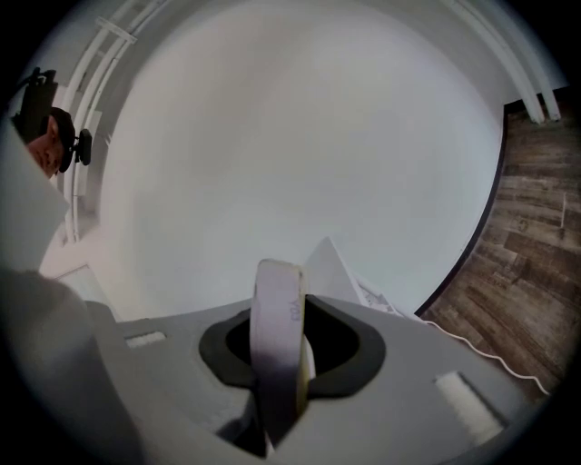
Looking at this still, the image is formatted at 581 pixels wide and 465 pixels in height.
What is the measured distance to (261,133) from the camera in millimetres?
394

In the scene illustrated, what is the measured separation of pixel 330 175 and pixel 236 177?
12.70 inches

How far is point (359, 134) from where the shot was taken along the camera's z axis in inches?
14.42

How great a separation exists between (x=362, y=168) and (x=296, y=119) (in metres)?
0.27

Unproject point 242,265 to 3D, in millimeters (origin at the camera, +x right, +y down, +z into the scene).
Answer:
(-203, 149, 543)

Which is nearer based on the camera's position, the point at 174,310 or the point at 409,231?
the point at 409,231

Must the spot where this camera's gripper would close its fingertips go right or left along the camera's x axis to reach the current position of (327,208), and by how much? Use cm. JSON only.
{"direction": "right", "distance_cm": 12.7}

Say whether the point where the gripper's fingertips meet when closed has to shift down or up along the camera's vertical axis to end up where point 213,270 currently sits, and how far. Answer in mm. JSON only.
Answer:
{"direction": "down", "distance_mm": 132}

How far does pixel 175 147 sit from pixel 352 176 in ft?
2.36

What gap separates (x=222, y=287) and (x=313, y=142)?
0.71m

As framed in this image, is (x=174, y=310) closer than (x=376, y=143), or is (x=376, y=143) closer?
(x=376, y=143)

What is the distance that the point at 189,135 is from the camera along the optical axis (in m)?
0.41

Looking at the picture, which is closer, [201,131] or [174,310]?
[201,131]

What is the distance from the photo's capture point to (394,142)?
354mm

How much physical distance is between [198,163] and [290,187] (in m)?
0.38

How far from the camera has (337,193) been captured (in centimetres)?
43.0

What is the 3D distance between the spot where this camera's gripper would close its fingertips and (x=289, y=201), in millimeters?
378

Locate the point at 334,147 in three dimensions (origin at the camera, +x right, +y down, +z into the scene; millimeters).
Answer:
(137, -264, 389)

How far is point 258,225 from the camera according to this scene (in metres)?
0.49

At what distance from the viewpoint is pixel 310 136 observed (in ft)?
1.27

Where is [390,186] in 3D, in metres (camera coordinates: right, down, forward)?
(0.345, -0.151, 0.404)

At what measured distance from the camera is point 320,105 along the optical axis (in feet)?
1.15

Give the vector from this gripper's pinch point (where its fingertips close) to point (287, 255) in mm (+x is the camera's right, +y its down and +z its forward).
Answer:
(-9, 44, 402)

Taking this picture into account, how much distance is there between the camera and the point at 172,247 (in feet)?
1.86

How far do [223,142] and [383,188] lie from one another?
1.917 ft
